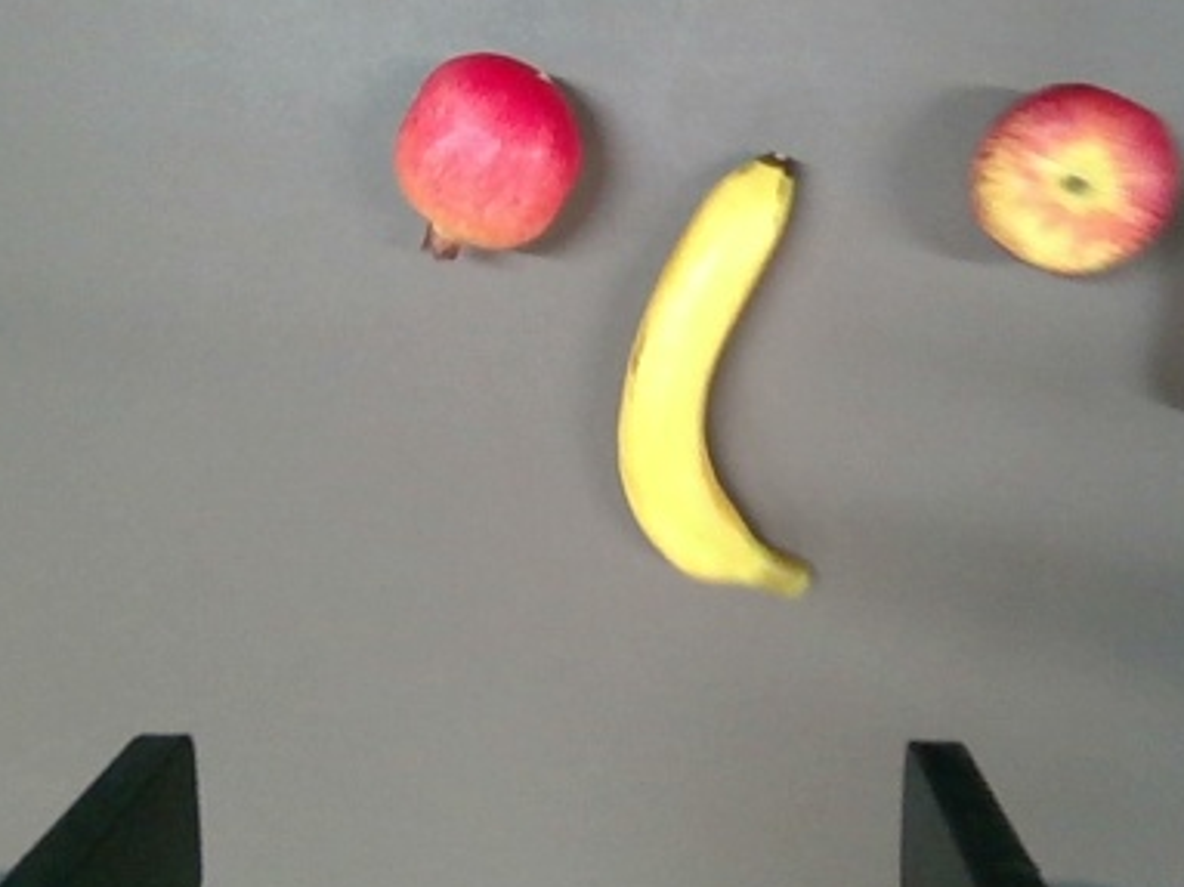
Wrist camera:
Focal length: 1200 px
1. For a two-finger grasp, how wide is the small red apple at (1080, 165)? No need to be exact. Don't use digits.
Three inches
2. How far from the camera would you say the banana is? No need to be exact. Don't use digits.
Nineteen inches
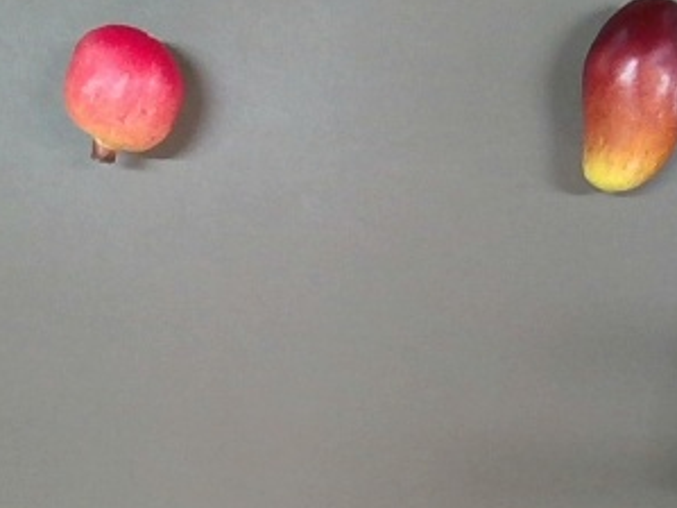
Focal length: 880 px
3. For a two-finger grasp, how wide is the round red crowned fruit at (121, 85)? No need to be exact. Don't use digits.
Three inches
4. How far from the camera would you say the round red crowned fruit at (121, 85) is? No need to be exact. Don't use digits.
Twenty-two inches
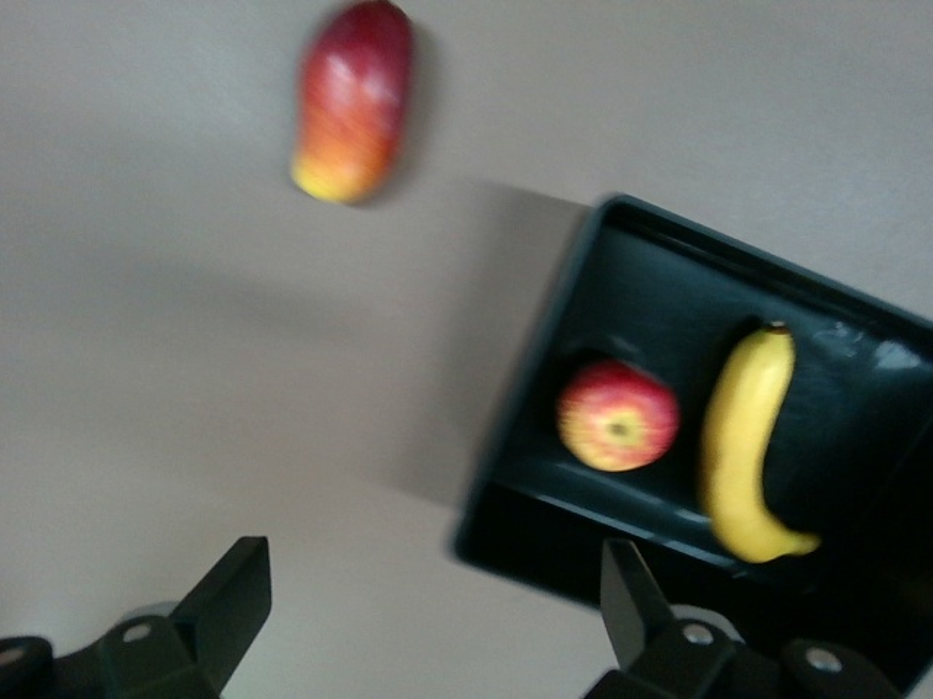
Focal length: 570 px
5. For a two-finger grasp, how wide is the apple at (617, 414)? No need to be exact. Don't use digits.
Three inches
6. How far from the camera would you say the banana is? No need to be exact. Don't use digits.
Fifteen inches
